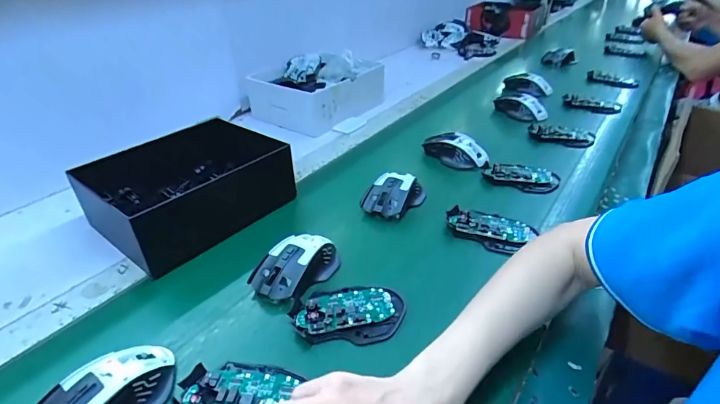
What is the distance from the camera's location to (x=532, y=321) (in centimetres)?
36.0

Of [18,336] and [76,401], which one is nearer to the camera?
[76,401]

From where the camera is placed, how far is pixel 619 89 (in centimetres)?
96.0

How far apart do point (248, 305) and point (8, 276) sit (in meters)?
0.312

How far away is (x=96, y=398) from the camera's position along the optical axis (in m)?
0.326

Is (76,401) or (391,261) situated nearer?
(76,401)

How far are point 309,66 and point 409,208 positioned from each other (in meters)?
0.517

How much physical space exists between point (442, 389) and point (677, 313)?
0.174 metres

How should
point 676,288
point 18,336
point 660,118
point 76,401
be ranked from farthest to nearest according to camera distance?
point 660,118 → point 18,336 → point 76,401 → point 676,288

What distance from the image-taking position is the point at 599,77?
101.4cm

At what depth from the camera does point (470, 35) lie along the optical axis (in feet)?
4.077

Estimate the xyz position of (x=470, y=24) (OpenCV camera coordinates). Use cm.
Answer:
(34.3, -55.4, 129.5)

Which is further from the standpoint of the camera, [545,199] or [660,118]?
[660,118]

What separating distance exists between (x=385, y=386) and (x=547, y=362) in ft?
0.569

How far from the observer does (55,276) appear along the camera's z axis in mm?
496

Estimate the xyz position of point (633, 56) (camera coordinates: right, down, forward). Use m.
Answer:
(0.768, -0.409, 1.166)

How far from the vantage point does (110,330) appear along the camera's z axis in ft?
1.504

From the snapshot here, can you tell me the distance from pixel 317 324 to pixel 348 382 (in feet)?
0.359

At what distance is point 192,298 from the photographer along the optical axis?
496 mm

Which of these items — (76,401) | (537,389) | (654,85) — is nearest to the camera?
(76,401)

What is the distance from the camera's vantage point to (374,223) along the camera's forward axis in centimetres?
55.4

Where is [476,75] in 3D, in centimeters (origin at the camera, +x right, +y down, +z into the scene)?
(29.3, -31.6, 104.2)

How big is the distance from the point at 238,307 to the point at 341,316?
114 millimetres
